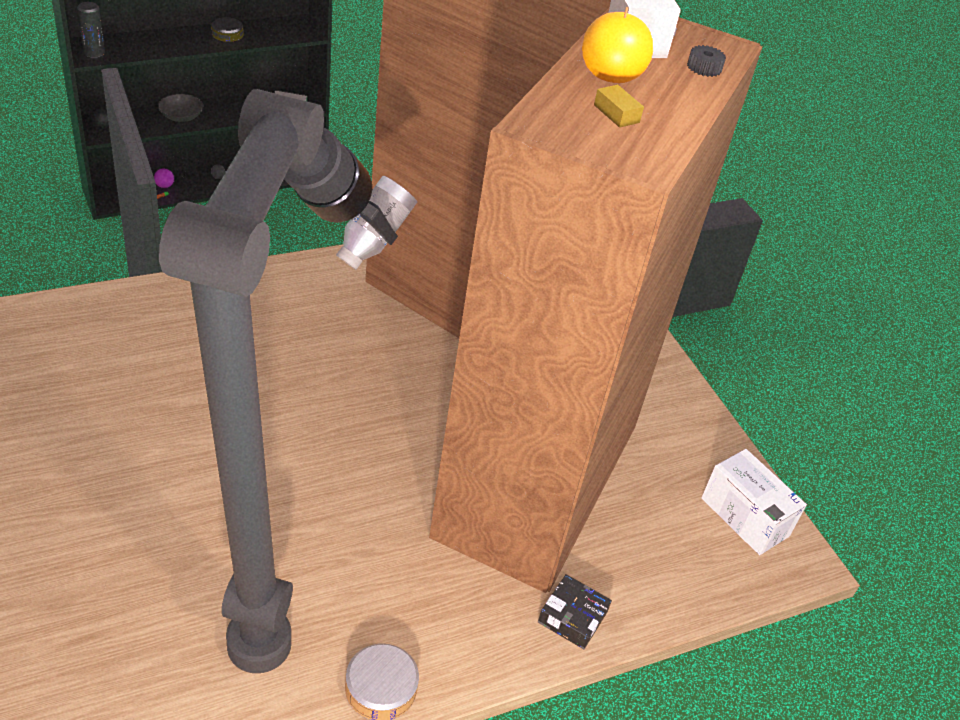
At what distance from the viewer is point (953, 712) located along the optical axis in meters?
2.274

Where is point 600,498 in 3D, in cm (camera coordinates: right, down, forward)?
(17.1, 19.7, 151.9)

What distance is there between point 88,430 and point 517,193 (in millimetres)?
788

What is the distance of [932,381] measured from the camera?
3.035 m

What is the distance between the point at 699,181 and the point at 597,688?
54.26 inches

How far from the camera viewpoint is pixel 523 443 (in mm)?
1237

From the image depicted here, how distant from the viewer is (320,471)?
1491mm

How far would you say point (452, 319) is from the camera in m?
1.702

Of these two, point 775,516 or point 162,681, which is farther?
point 775,516

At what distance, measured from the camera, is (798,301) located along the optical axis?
3.222 metres

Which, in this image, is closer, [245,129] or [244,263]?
[244,263]

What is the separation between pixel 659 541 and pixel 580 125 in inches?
26.53

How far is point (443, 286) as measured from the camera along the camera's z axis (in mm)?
1674

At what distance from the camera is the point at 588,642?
1343 mm

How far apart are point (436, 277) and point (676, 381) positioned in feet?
1.370

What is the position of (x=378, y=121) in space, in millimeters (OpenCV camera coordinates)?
(-149, -350, 1571)

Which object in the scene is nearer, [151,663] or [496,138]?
[496,138]
